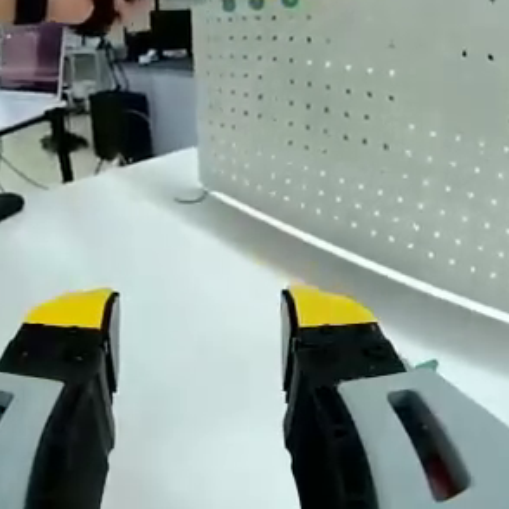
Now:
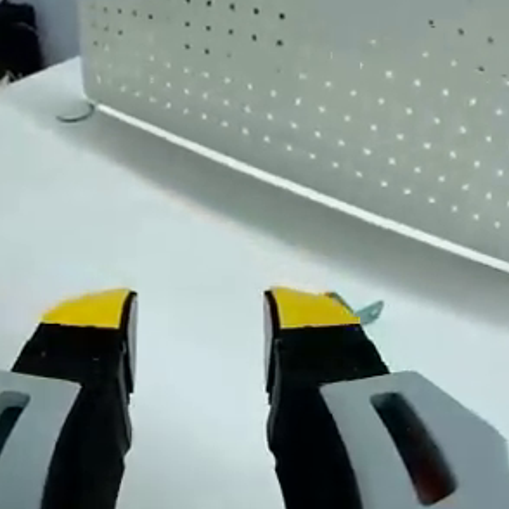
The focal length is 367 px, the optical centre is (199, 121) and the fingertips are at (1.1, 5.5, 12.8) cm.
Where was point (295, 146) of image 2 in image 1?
[378, 231]
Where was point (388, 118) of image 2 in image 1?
[454, 203]
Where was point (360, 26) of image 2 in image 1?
[432, 122]
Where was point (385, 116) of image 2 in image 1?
[451, 202]
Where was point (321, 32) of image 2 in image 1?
[399, 129]
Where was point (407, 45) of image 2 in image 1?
[468, 138]
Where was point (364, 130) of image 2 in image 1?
[435, 215]
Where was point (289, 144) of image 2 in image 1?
[374, 230]
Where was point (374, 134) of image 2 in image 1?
[443, 218]
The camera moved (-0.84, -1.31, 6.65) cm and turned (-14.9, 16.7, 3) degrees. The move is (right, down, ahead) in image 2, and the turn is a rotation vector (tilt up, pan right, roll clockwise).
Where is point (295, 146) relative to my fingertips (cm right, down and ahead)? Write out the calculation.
In image 1: (378, 231)
Lens distortion: too large to triangulate
Estimated depth ≈ 35.8 cm
Right of the camera = (x - centre x) × depth / focal length = (295 - 199) × 35.8 / 367 = 9.4 cm
Down from the camera = (y - centre y) × depth / focal length = (146 - 121) × 35.8 / 367 = 2.4 cm
Offset = (right, down, depth) - fingertips = (9.4, 2.4, 35.8) - (1.1, 5.5, 12.8) = (8.3, -3.1, 23.0) cm
Between the fingers? no
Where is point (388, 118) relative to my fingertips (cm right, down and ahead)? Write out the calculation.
In image 1: (454, 203)
Lens distortion: too large to triangulate
Estimated depth ≈ 28.8 cm
Right of the camera ≈ 16.3 cm
Down from the camera ≈ -0.3 cm
Offset = (right, down, depth) - fingertips = (16.3, -0.3, 28.8) - (1.1, 5.5, 12.8) = (15.2, -5.8, 16.0) cm
Between the fingers? no
